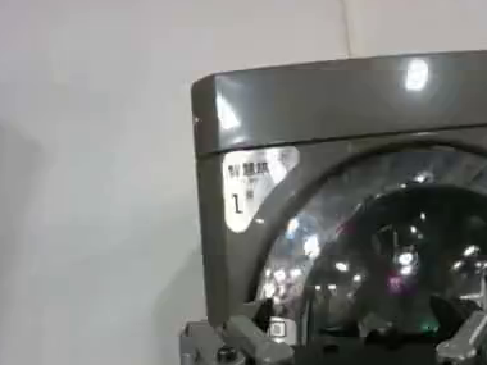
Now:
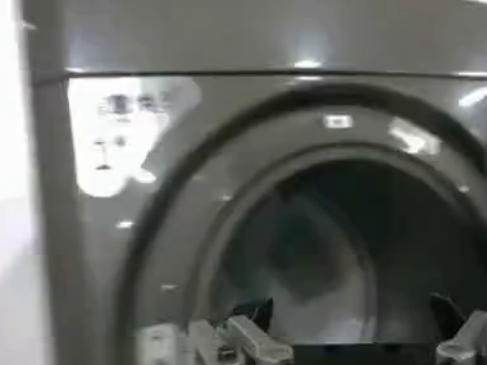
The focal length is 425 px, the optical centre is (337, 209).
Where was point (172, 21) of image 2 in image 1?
[283, 106]
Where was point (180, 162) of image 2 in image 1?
[287, 204]
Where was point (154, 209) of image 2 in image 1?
[269, 238]
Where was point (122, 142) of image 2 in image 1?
[250, 194]
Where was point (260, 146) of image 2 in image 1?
[344, 193]
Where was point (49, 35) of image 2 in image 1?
[207, 125]
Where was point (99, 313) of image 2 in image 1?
[235, 309]
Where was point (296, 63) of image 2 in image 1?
[373, 128]
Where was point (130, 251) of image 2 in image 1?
[254, 269]
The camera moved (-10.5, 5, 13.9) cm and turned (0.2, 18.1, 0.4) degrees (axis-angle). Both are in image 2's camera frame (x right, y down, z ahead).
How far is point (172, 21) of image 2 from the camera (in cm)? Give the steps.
In image 1: (283, 106)
Lens distortion: small
Corrected for the turn = (283, 106) rotated by (-0.2, -18.1, -0.4) degrees = (135, 99)
Shift in y = 99 - 21 = 78 px
Pixels from centre = 99 - 209 = -110 px
Depth = (focal length * move down - pixels from centre * move ahead) / shift = (425 * 5 - (-110) * 13.9) / 78 = (2125 - (-1529)) / 78 = 3654 / 78 = 46.8 cm
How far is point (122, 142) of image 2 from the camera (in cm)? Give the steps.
In image 1: (250, 194)
Lens distortion: small
Corrected for the turn = (250, 194) rotated by (-0.2, -18.1, -0.4) degrees = (95, 195)
Shift in y = 195 - 142 = 53 px
Pixels from centre = 195 - 209 = -14 px
Depth = (focal length * move down - pixels from centre * move ahead) / shift = (425 * 5 - (-14) * 13.9) / 53 = (2125 - (-194.6)) / 53 = 2319.6 / 53 = 43.8 cm
